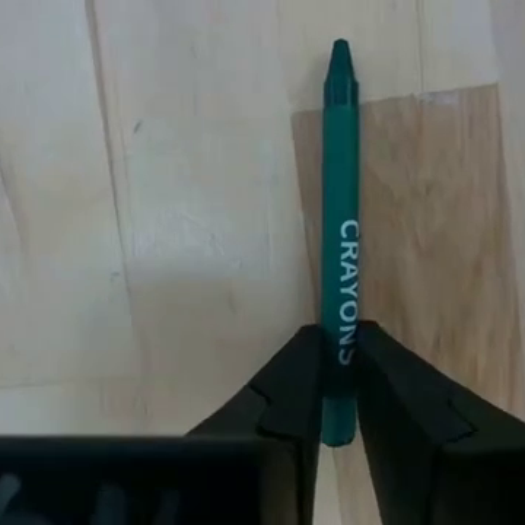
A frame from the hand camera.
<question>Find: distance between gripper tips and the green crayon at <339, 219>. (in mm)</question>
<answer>39 mm</answer>
